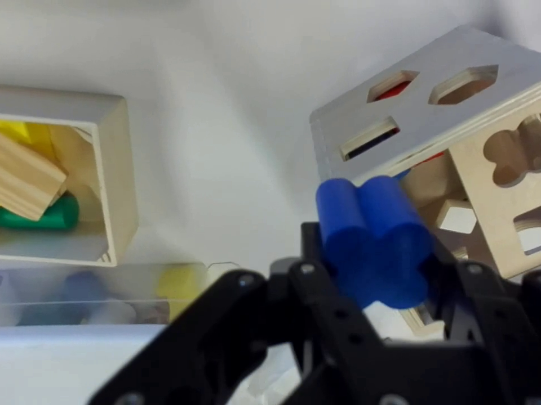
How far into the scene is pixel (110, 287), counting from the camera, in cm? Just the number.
45.2

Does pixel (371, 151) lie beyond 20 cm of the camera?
Yes.

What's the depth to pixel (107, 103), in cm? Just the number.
33.5

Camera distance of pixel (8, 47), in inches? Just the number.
13.2

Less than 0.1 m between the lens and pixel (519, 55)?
No.

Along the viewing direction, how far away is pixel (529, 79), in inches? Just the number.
8.3

